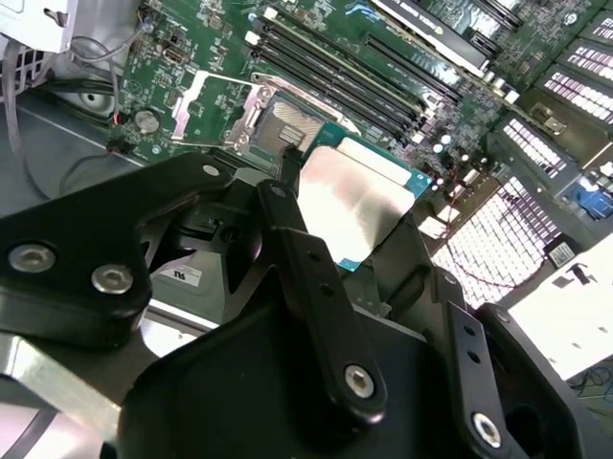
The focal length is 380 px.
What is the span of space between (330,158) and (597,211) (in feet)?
0.553

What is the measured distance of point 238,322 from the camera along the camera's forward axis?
76 mm

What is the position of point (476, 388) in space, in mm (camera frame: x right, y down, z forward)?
(36, 34, 79)

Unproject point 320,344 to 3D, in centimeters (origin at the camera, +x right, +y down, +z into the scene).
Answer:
(0.3, 2.1, 6.9)

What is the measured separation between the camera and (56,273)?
2.52 inches

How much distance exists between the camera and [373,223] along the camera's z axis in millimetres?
151

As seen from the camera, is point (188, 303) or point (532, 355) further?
point (188, 303)

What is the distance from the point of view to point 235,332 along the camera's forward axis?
7.2 cm

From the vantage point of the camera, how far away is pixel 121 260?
72mm

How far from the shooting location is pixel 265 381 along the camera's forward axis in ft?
0.217

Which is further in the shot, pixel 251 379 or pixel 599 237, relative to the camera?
pixel 599 237

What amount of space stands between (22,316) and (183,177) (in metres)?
0.053

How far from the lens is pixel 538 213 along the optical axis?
243 mm

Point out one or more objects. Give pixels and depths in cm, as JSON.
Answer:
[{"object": "cpu", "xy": [352, 203], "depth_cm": 15.0}]

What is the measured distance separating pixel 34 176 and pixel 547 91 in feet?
1.239

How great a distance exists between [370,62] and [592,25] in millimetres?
155

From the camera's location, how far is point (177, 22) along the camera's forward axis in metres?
0.275

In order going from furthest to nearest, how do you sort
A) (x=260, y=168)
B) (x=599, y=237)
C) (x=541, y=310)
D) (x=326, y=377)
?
(x=541, y=310)
(x=260, y=168)
(x=599, y=237)
(x=326, y=377)
